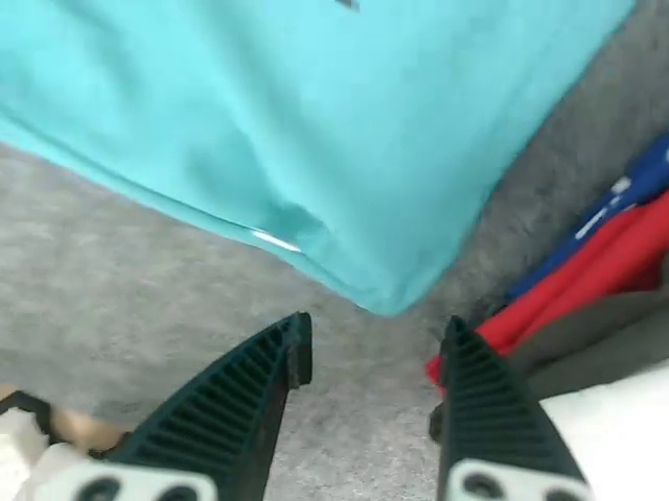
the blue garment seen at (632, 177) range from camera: 0.158 meters
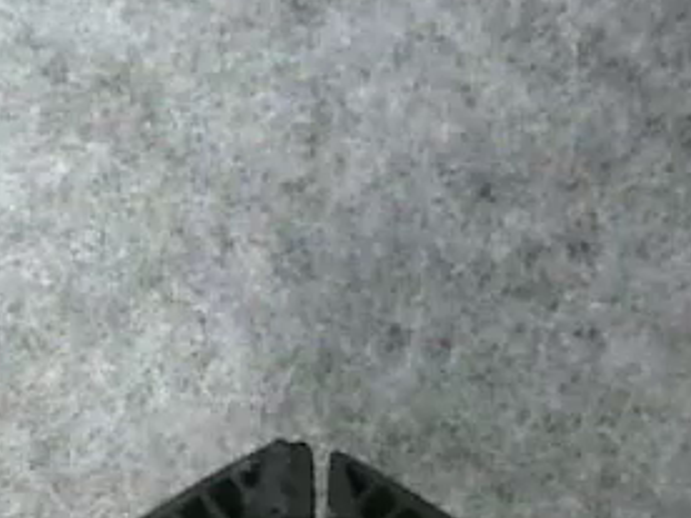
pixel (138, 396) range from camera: 0.138 meters
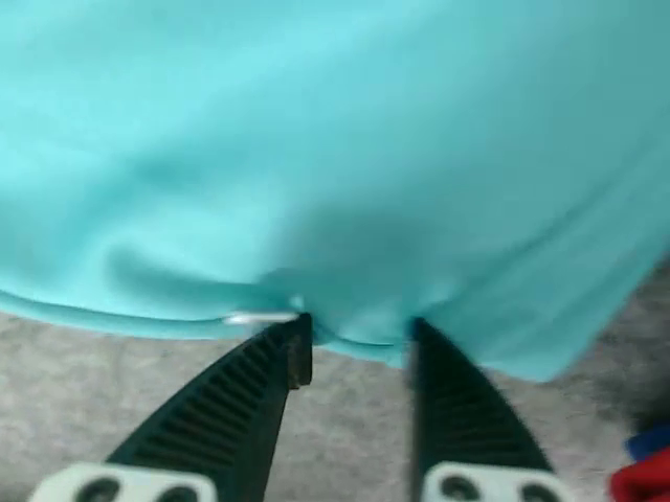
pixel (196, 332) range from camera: 0.134 meters
